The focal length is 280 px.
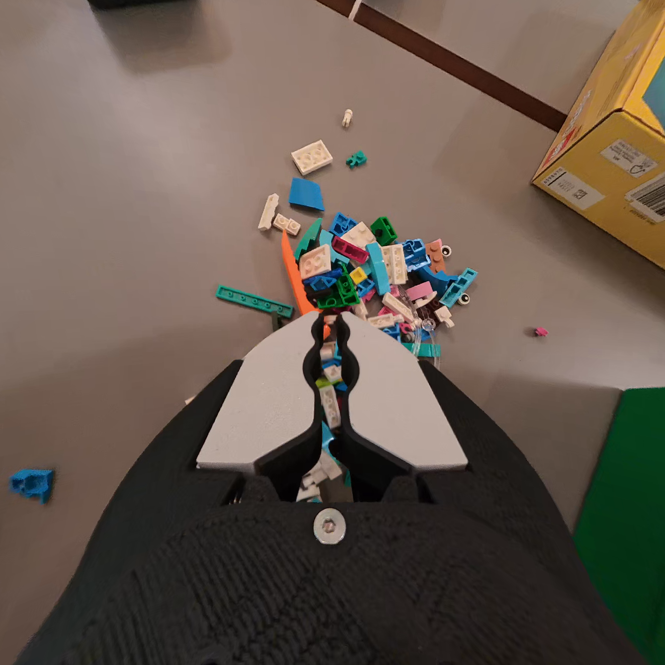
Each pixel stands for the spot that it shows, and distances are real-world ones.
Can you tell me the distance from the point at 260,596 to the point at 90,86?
290mm

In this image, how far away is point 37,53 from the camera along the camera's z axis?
0.18m

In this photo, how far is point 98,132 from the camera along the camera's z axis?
0.596 ft

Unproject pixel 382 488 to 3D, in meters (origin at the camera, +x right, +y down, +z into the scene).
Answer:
(0.013, 0.040, 0.072)

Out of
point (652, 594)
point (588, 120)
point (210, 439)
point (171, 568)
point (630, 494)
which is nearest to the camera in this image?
point (171, 568)

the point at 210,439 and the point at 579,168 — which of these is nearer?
the point at 210,439

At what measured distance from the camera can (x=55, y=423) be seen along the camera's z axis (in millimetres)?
155

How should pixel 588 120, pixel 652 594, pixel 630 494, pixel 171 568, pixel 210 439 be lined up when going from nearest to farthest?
pixel 171 568 → pixel 210 439 → pixel 652 594 → pixel 630 494 → pixel 588 120

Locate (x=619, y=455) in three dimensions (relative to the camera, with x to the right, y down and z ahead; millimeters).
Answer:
(179, 77, 174)

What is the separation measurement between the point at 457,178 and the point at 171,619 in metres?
0.26

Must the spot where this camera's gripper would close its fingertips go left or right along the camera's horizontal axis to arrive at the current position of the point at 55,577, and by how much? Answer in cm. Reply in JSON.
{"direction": "left", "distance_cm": 14.3}

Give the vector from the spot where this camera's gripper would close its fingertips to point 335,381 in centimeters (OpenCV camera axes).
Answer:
(0.2, 3.7, 1.9)

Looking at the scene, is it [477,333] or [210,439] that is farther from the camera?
[477,333]

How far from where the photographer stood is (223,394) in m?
0.08

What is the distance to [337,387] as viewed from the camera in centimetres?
16.2

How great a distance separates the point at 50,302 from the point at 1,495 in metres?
0.10

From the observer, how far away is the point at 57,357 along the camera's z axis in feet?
0.52

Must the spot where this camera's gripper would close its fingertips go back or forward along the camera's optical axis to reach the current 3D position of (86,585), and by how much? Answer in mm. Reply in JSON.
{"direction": "back", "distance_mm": 99}

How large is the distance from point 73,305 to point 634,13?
18.35 inches

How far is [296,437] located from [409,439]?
0.03m

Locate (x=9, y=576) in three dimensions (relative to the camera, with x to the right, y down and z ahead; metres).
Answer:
(-0.165, 0.124, 0.142)

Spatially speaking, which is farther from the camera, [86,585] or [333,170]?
[333,170]

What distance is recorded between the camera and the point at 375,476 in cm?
7.1

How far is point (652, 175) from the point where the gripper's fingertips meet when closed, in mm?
214

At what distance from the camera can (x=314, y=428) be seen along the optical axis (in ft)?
0.24

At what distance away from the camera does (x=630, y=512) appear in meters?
0.15

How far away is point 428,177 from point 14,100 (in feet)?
0.91
